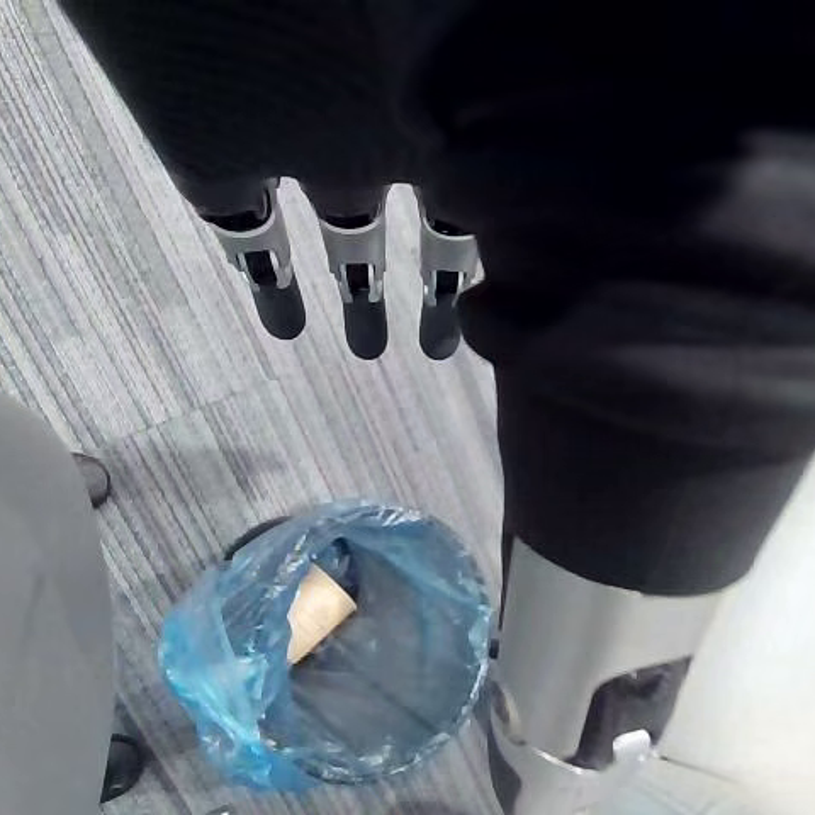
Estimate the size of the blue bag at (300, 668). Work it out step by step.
Real span ≈ 22.5 cm
Opposite edges: (198, 725), (477, 571)
Span in the image = √((477 - 198)² + (725 - 571)²) = 319 px
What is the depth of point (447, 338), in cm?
15.9
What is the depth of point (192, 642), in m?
0.337
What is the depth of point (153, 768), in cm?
51.0
